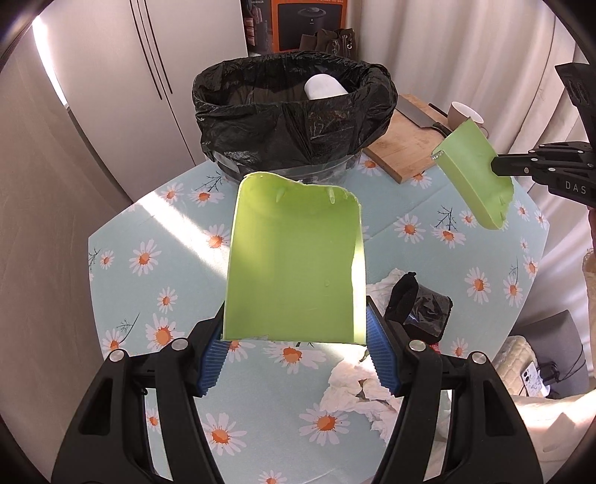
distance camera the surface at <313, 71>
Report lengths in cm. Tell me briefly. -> Close to 31.6 centimeters.
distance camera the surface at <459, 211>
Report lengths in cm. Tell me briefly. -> Close to 34.6 centimeters.
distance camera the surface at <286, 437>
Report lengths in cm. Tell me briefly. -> Close to 19.8 centimeters.
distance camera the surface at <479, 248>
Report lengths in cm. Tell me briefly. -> Close to 31.0 centimeters.
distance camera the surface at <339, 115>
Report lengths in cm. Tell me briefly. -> Close to 19.7 centimeters.
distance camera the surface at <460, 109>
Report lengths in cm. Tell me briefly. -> Close to 40.9 centimeters.
